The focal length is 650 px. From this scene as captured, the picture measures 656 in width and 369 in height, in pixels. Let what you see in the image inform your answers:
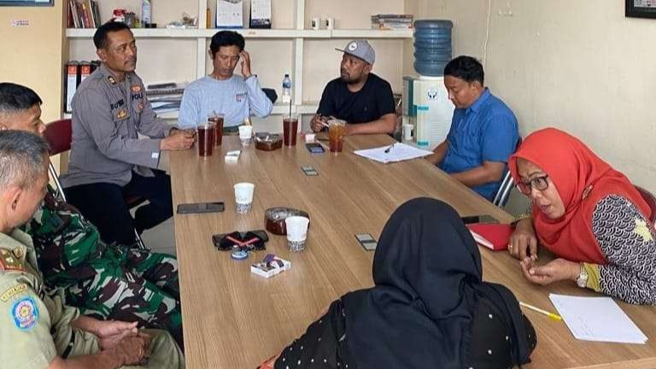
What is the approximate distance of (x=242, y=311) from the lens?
150 cm

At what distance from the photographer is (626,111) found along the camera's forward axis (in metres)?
2.62

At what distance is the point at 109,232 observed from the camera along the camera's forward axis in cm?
298

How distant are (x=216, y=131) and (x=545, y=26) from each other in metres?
1.69

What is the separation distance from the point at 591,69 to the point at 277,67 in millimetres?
2725

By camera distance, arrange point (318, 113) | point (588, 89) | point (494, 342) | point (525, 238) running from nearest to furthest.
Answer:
1. point (494, 342)
2. point (525, 238)
3. point (588, 89)
4. point (318, 113)

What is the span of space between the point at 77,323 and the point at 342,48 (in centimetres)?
371

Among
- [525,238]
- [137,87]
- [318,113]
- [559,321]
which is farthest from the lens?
[318,113]

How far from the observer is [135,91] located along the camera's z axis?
3385mm

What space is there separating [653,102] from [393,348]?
5.99 ft

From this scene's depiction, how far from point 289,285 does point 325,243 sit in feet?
1.01

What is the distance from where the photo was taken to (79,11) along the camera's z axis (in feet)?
14.4

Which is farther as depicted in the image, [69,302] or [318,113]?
[318,113]

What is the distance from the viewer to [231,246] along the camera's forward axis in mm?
1852

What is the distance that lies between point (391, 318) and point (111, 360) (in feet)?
2.75

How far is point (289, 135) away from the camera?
10.6 ft

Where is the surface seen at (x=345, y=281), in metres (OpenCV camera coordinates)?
(0.04, 0.25, 1.67)

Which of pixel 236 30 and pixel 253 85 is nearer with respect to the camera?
pixel 253 85

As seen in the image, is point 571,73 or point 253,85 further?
point 253,85

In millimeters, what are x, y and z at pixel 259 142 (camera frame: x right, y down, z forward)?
(-328, -202, 3117)

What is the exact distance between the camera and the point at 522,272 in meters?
1.75

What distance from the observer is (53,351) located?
1.37m

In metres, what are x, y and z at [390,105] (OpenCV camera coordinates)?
(0.38, -0.48, 3.99)
